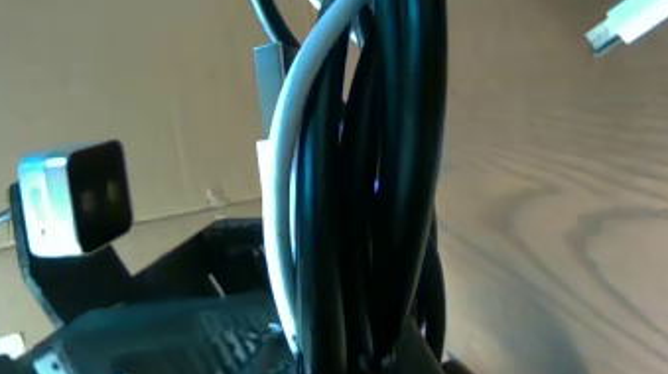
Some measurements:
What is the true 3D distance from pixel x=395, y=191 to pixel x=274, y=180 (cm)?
~1.5 centimeters
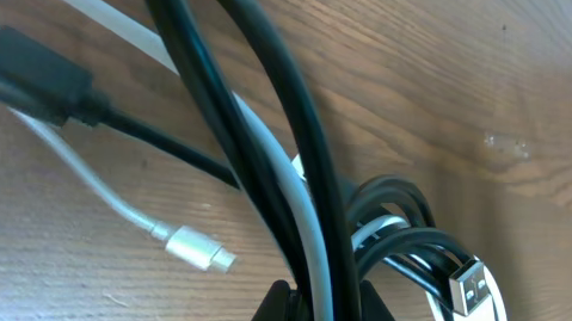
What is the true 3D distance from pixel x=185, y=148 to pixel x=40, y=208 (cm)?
~6.8 centimeters
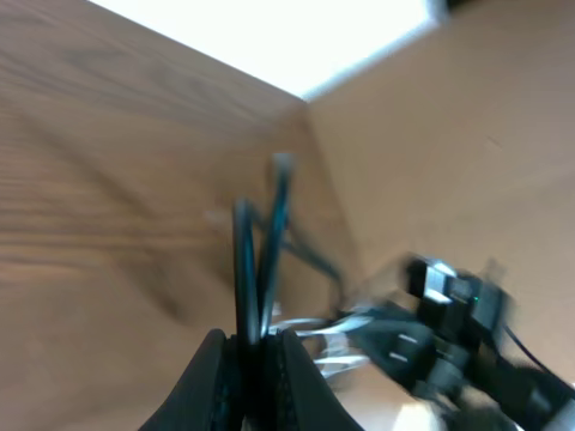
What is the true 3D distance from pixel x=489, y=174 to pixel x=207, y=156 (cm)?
~61.3 centimeters
